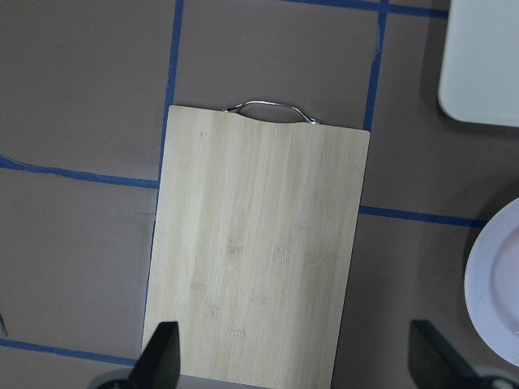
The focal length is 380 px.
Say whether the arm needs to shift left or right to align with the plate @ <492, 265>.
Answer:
right
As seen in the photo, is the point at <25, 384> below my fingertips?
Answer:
yes
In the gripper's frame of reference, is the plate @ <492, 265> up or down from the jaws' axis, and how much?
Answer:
2 in down
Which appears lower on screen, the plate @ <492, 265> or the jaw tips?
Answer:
the jaw tips
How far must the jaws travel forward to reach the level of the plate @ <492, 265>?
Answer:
11 in
